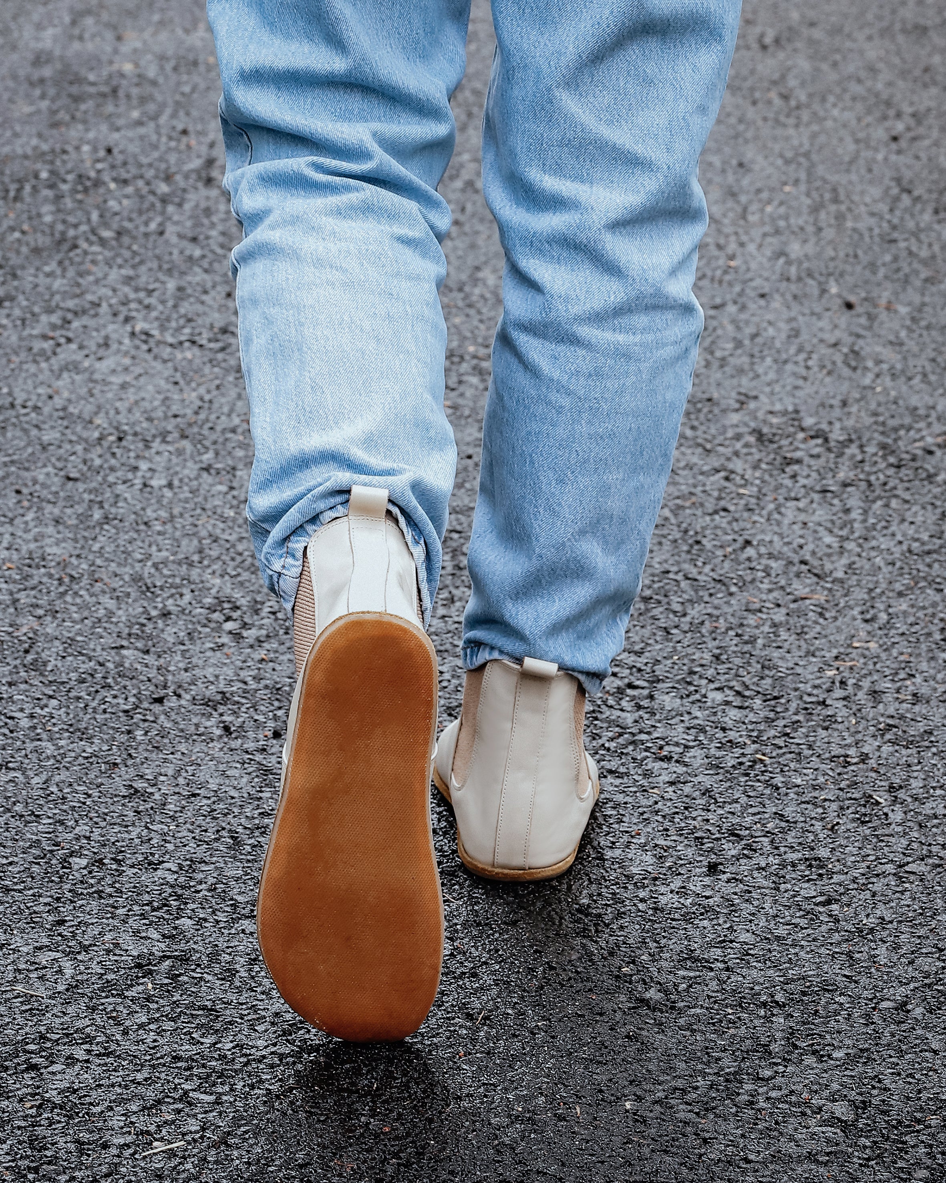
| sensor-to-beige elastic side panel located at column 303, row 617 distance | 4 feet |
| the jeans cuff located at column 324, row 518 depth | 4 feet |
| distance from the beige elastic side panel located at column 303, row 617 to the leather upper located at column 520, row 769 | 1 foot |
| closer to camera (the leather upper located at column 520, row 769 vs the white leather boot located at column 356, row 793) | The white leather boot |
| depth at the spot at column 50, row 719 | 5 feet |
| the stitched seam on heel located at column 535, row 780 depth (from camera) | 5 feet |
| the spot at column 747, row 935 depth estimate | 5 feet |
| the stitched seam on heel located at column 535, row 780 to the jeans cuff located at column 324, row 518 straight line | 1 foot |
